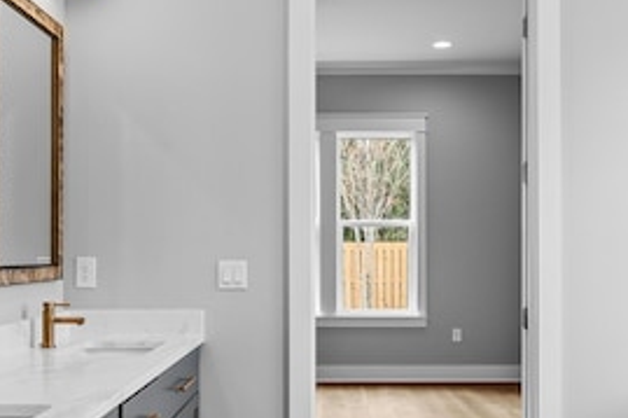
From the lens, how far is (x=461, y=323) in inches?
316

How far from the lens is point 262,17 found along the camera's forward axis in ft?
11.5

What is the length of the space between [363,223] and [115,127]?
476 cm

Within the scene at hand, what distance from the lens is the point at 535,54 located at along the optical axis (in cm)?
347

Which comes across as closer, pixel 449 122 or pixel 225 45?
pixel 225 45

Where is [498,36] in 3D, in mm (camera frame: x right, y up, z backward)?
(1344, 1253, -6942)

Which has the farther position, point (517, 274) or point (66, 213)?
point (517, 274)

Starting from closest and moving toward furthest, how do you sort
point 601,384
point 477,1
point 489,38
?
1. point 601,384
2. point 477,1
3. point 489,38

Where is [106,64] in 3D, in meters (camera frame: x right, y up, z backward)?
(-0.76, 0.53, -3.52)

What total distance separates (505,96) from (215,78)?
16.2 ft

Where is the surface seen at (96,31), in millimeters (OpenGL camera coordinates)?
(-795, 648, -3526)

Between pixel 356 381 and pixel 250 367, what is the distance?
182 inches

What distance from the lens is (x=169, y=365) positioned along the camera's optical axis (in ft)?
8.86

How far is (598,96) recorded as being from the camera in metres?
3.46

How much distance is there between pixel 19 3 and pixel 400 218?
549 centimetres

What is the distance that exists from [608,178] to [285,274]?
123 cm

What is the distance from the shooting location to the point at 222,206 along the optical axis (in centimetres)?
350

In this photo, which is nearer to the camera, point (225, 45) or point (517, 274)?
point (225, 45)

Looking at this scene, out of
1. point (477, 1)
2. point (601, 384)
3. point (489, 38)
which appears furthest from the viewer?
point (489, 38)

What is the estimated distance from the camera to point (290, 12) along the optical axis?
3.50 m

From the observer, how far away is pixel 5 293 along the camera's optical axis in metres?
2.85

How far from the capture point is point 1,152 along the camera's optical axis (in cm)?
279

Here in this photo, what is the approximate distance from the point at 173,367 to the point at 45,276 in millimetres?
600
